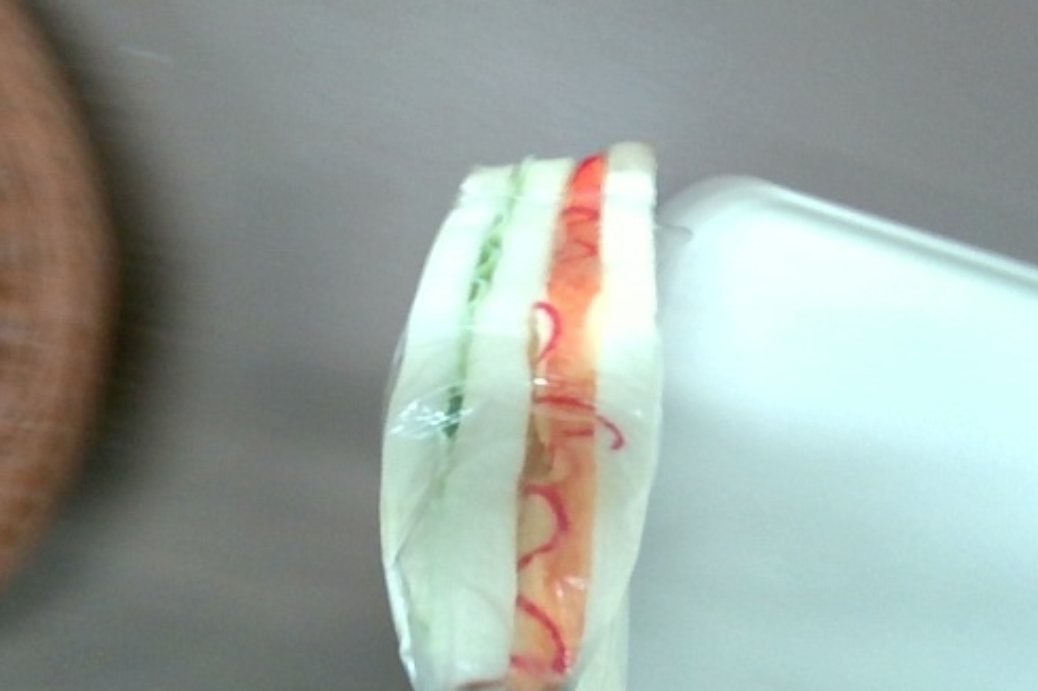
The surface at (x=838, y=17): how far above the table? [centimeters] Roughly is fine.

~0 cm

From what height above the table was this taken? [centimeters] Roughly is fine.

~30 cm

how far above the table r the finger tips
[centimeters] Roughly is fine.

~15 cm

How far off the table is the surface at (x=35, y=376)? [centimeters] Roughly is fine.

~5 cm

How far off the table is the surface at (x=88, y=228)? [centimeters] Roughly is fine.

~5 cm

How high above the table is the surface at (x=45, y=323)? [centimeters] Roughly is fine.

~5 cm

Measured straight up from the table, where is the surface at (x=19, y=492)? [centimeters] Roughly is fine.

~6 cm

